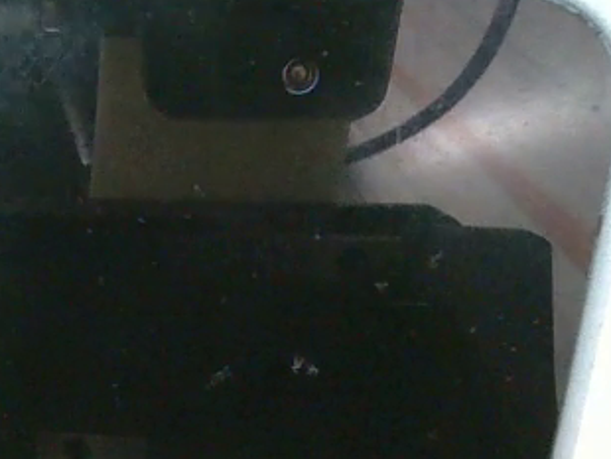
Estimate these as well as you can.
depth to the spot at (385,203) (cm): 7.9
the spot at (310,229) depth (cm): 7.8
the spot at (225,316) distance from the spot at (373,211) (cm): 1.8
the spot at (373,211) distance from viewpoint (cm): 7.9
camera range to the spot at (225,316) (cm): 7.9
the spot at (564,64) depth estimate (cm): 7.9
